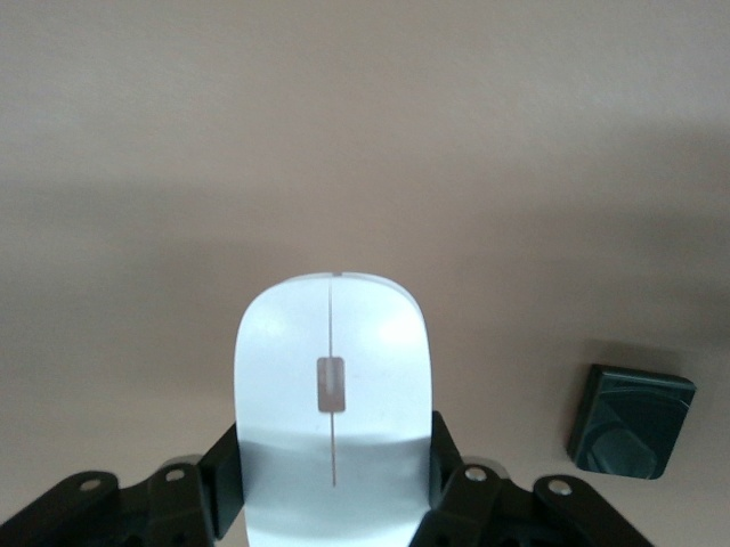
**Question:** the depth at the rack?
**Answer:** not in this picture

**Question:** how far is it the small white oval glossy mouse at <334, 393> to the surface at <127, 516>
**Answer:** approximately 57 mm

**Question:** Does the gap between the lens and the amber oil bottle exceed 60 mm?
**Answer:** no amber oil bottle in this image

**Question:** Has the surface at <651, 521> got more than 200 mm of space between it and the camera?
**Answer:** yes

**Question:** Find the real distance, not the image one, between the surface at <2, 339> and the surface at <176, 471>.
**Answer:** approximately 308 mm

